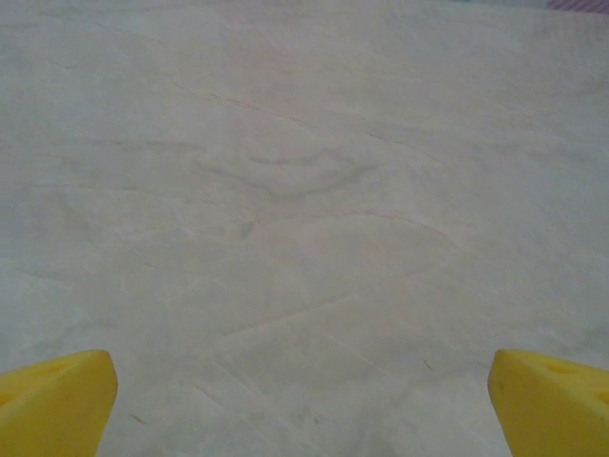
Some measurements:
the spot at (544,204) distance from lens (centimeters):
21
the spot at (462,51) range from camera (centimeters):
30
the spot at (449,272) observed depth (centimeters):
17
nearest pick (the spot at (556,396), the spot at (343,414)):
spot at (556,396)
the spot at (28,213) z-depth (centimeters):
17
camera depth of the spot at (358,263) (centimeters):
17
